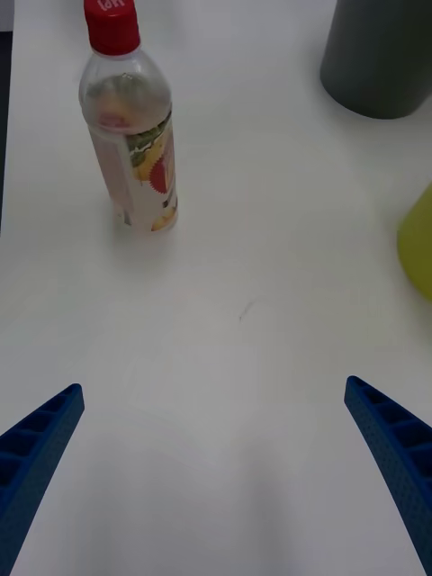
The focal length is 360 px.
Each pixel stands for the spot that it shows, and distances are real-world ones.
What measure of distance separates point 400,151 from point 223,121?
0.757 feet

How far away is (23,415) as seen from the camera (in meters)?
0.29

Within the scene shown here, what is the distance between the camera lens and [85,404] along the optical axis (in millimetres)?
303

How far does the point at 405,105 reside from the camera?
1.511 ft

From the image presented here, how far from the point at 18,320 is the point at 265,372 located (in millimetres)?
234

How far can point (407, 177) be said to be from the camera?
0.43m

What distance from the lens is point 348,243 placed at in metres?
0.39

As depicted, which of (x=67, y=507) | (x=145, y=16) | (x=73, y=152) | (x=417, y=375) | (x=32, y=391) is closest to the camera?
(x=67, y=507)

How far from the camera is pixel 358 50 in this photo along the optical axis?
414 millimetres

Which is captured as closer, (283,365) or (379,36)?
(283,365)

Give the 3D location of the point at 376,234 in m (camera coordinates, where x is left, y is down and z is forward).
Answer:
(-0.185, -0.064, 0.397)

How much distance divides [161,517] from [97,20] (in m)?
0.34

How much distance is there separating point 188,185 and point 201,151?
0.182 feet

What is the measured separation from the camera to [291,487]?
0.29 meters

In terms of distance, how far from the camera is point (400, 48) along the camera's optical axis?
1.273 feet

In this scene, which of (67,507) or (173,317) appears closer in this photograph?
(67,507)

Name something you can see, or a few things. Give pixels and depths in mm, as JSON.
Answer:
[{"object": "bottle", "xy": [131, 125], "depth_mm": 248}]

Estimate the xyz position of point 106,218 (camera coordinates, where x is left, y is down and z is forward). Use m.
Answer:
(0.115, -0.079, 0.383)
